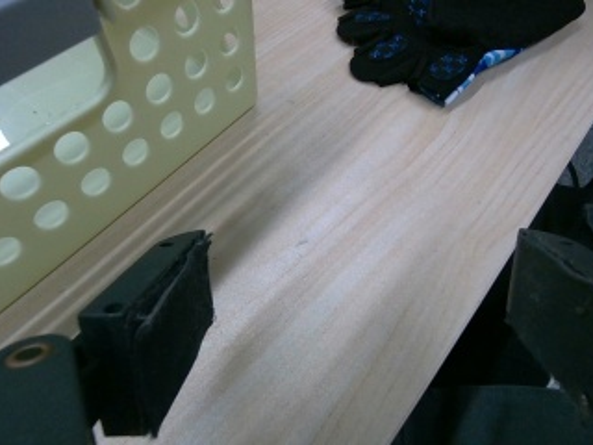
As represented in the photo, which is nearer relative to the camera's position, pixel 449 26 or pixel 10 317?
pixel 10 317

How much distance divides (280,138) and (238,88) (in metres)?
0.025

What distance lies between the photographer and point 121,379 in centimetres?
6.5

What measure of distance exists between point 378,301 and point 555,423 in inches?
5.18

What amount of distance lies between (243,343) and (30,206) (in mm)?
69

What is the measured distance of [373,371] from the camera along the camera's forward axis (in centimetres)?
11.7

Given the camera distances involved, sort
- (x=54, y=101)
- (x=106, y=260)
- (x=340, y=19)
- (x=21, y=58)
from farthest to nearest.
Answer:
(x=340, y=19)
(x=54, y=101)
(x=106, y=260)
(x=21, y=58)

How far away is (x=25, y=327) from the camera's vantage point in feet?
0.412

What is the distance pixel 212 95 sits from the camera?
14.4cm

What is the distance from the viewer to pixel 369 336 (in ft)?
0.402

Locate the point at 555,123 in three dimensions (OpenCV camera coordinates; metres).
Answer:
(0.114, -0.044, 0.168)

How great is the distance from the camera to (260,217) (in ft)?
0.474

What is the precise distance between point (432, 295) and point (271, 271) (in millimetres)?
54

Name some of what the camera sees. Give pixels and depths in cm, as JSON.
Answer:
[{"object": "black glove", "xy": [441, 36], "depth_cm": 18.1}]

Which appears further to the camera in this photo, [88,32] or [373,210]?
[373,210]

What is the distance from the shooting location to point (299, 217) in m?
0.144

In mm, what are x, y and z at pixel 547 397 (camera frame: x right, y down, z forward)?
(124, 86, 187)

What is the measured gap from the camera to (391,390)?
114mm
